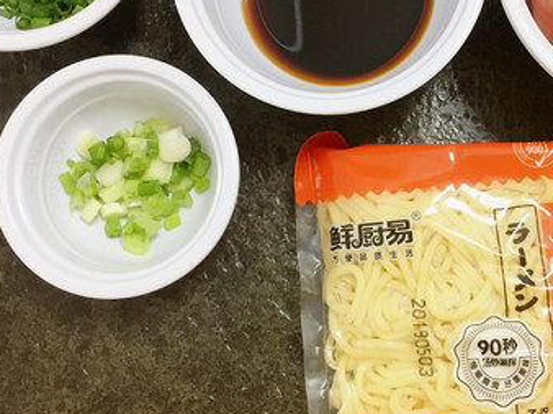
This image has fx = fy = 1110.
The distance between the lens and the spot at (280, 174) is 465mm.
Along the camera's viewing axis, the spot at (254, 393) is 459mm out.
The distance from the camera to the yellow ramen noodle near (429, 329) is 428mm.
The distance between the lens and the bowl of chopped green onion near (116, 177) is 453mm.
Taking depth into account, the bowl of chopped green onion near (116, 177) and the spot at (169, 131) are 29mm apart.
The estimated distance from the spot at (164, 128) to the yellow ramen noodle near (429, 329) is 136mm.
